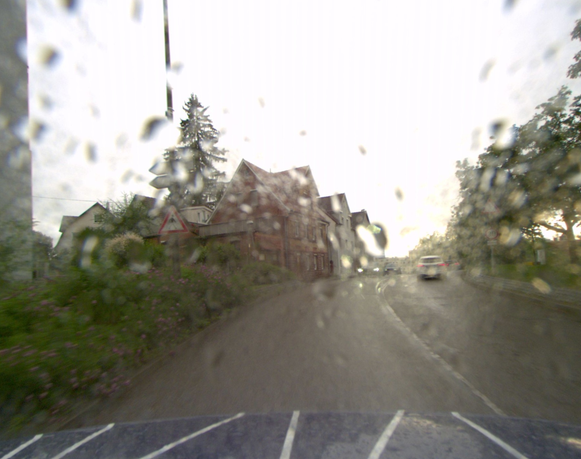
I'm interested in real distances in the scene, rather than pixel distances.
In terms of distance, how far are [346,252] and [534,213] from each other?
2447 cm

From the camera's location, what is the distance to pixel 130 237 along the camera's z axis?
77.2ft

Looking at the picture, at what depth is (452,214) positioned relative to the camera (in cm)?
2902

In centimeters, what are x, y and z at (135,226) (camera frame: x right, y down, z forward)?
(-1279, -15, 2607)

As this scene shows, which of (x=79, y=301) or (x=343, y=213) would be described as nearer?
(x=79, y=301)

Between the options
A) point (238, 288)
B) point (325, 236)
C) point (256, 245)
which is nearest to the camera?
point (238, 288)

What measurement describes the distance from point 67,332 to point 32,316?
85 centimetres

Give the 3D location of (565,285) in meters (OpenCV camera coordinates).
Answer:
(8.53, 1.74, 9.24)

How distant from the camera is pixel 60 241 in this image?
4242 cm

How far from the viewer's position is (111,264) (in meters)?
12.9

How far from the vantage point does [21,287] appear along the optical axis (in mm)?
6665

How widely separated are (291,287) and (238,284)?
21.9ft

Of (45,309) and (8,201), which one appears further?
(8,201)

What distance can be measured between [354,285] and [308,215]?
11.3 metres

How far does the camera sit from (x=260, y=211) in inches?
1064

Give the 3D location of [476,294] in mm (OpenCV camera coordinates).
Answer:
(7254, 2542, 11682)

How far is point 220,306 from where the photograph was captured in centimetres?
825

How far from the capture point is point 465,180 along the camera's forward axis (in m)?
19.8

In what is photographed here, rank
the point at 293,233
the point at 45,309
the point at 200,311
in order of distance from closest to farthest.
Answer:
the point at 45,309
the point at 200,311
the point at 293,233

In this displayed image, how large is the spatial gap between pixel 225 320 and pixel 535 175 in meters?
14.9

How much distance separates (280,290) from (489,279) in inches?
381

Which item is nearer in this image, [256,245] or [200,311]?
[200,311]

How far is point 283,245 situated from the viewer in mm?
24255
